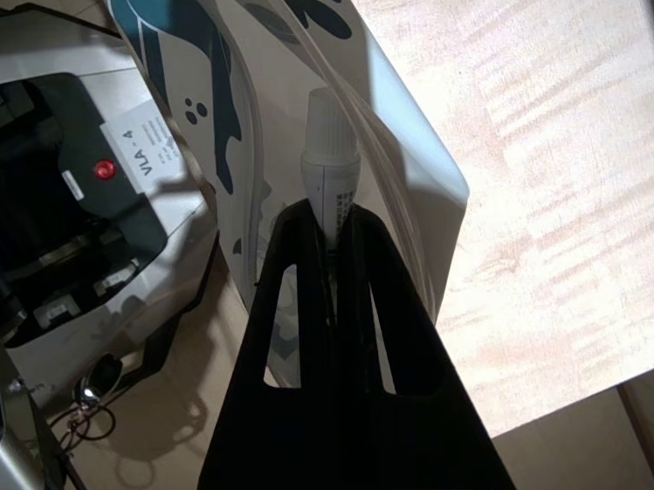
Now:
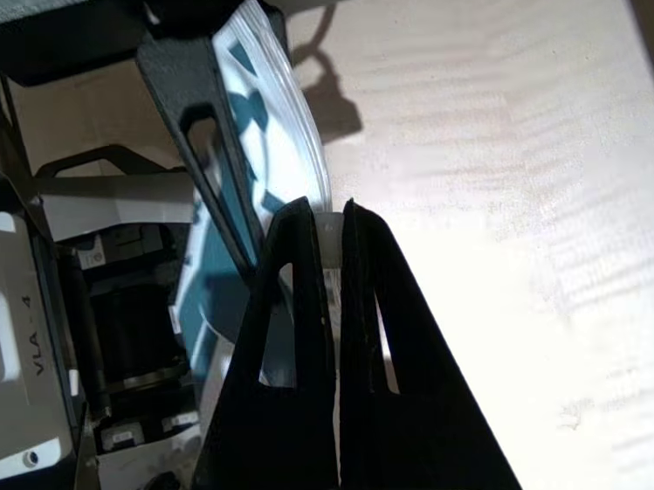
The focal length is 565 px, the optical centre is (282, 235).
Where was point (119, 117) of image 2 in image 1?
out of view
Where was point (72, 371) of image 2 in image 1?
out of view
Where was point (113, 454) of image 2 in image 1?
[51, 332]
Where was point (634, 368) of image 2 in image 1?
[571, 194]
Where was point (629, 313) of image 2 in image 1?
[565, 133]
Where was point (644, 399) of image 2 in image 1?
[583, 225]
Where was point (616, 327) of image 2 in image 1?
[552, 153]
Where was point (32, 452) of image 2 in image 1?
out of view
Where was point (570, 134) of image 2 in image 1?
out of view
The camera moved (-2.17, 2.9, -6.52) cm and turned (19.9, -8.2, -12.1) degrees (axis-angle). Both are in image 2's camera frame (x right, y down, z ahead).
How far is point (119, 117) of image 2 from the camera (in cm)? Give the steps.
In image 1: out of view, so can't triangulate
Depth by eye ~ 122.3 cm
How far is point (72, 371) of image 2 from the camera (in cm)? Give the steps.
In image 1: out of view, so can't triangulate
Depth by eye ~ 45.3 cm
